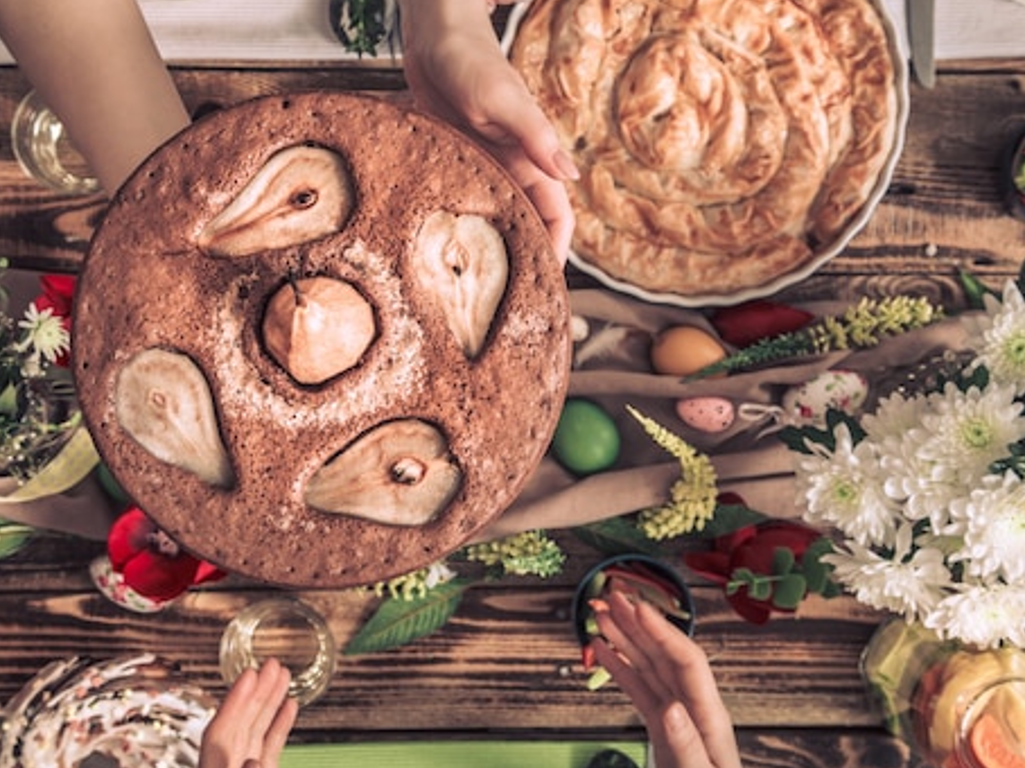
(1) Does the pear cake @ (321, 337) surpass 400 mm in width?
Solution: No.
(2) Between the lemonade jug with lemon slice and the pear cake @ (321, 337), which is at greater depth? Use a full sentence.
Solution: Comparing how far the lemonade jug with lemon slice and the pear cake @ (321, 337) are from the camera, the farther is the lemonade jug with lemon slice.
